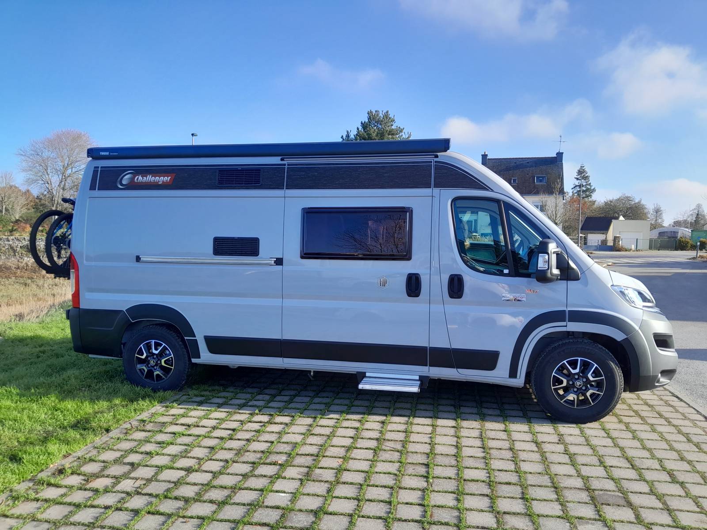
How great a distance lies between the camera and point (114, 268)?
5789 mm

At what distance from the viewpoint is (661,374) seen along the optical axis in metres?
4.96

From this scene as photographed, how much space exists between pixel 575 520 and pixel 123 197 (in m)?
5.28

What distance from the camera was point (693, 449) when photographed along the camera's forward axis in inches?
175

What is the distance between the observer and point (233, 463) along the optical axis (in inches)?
158

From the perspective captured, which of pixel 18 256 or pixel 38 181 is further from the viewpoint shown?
pixel 38 181

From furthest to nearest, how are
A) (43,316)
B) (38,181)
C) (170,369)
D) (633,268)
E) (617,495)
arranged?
(38,181)
(633,268)
(43,316)
(170,369)
(617,495)

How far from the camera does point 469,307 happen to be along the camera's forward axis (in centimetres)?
504

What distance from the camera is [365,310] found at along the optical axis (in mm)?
5215

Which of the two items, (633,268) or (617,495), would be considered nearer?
(617,495)

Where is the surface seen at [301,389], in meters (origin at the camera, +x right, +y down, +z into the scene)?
(-0.59, 1.42, 5.93)

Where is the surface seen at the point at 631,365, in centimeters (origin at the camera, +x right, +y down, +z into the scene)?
(262, 95, 491)

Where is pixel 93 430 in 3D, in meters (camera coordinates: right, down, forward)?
(-2.27, 1.45, 4.56)

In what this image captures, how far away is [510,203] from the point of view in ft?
16.6

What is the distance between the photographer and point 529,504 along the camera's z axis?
3479mm

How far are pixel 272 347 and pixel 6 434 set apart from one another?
2420mm

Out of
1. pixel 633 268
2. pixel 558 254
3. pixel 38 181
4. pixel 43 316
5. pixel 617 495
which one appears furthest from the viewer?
pixel 38 181

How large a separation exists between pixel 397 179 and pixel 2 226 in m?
39.8

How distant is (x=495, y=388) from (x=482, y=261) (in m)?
1.81

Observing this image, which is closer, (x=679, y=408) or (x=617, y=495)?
(x=617, y=495)

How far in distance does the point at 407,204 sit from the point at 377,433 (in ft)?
7.23

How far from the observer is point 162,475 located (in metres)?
3.82

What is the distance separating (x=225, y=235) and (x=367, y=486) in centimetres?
300
